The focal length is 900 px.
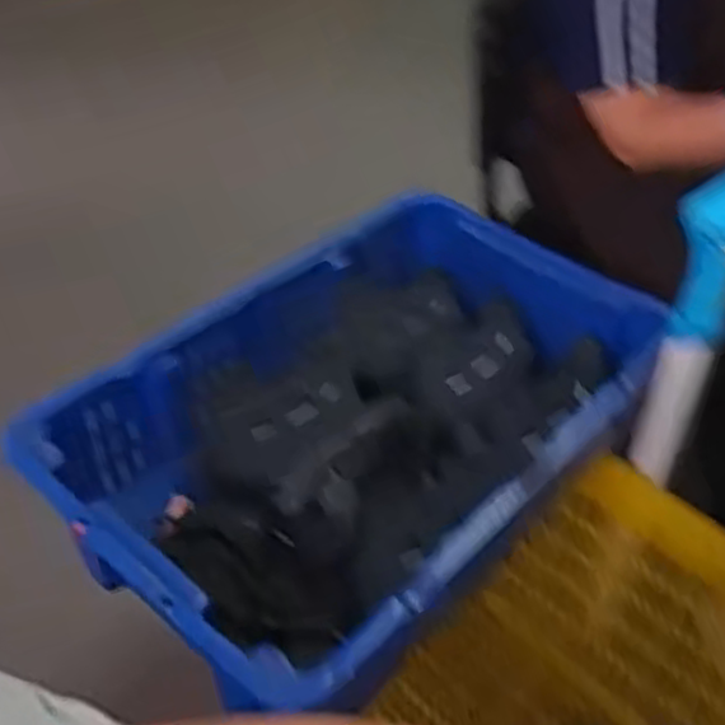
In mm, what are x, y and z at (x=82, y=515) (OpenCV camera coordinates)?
(-259, 141, 860)

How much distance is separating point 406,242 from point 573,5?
1.367 ft

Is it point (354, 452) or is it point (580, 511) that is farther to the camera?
point (580, 511)

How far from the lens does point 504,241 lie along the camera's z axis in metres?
1.196

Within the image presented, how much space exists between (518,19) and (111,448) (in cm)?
83.8

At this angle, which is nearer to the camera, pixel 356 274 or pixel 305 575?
pixel 305 575

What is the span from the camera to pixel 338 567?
931 millimetres

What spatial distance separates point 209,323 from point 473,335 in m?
0.337

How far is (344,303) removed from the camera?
112.7 centimetres

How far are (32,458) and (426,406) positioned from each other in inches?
17.42

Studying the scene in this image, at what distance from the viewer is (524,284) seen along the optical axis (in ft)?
3.833

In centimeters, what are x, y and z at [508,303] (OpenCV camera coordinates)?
(19.2, -7.8, 116.9)

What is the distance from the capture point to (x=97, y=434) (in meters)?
1.029

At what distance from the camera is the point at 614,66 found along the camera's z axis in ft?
3.821

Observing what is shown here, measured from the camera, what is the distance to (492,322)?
3.830ft

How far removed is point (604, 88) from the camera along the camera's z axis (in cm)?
112.9

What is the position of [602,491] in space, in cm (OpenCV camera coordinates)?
(32.1, 17.2, 120.3)

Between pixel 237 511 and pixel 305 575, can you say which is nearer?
pixel 305 575

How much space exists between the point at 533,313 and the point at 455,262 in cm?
12.6

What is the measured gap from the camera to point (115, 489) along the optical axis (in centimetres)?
106.3

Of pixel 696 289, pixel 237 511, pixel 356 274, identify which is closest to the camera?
pixel 696 289

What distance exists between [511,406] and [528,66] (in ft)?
1.798

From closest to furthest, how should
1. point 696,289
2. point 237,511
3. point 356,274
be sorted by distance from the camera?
point 696,289 < point 237,511 < point 356,274
